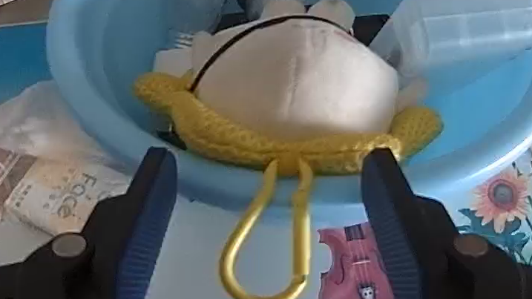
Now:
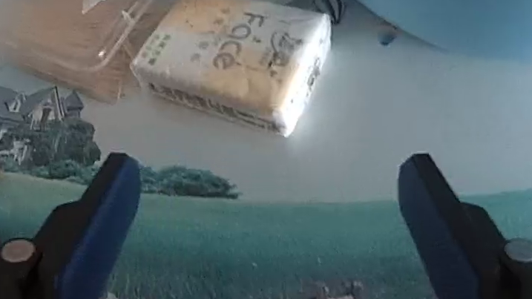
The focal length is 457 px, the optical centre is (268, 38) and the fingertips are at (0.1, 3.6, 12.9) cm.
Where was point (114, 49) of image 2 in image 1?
out of view
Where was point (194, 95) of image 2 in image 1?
[46, 231]
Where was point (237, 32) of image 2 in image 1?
[75, 189]
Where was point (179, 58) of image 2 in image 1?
[35, 205]
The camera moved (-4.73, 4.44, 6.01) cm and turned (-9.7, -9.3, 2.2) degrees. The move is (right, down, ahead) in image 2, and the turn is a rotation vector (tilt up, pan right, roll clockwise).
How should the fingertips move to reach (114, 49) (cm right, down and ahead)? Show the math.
In image 1: out of view, so can't triangulate
Depth: about 17.2 cm
Right of the camera: about -6.1 cm
Down from the camera: about 0.4 cm
Offset = (right, down, depth) - fingertips = (-6.1, 0.4, 17.2) - (0.1, 3.6, 12.9) = (-6.2, -3.2, 4.3) cm
Is that point where the fingertips would close? no
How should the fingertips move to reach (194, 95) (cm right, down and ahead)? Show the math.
In image 1: (46, 231)
Lens distortion: too large to triangulate
Depth: about 16.3 cm
Right of the camera = (x - centre x) * depth / focal length = (194 - 268) * 16.3 / 457 = -2.6 cm
Down from the camera = (y - centre y) * depth / focal length = (95 - 38) * 16.3 / 457 = 2.0 cm
Offset = (right, down, depth) - fingertips = (-2.6, 2.0, 16.3) - (0.1, 3.6, 12.9) = (-2.7, -1.6, 3.4) cm
Is that point where the fingertips would close? no
